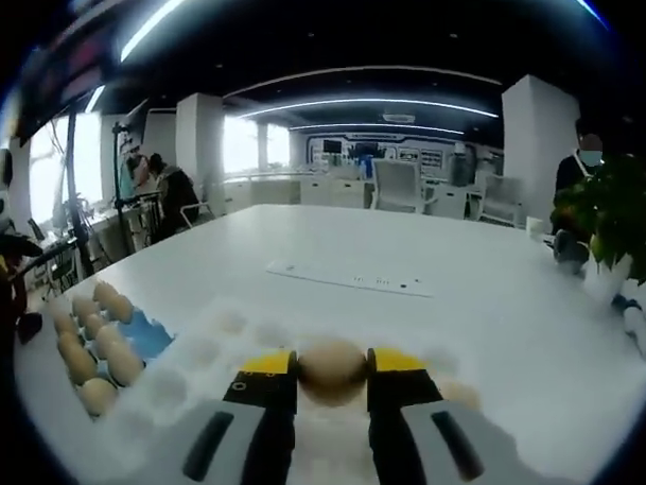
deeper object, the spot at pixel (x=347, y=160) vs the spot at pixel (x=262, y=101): the spot at pixel (x=347, y=160)
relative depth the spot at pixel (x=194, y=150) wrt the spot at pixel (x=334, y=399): 3.27 metres
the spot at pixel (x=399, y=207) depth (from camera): 1.83 metres
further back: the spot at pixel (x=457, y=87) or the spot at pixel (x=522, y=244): the spot at pixel (x=457, y=87)
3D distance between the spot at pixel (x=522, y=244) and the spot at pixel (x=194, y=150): 4.47 metres
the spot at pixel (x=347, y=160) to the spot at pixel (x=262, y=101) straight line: 2.73 metres
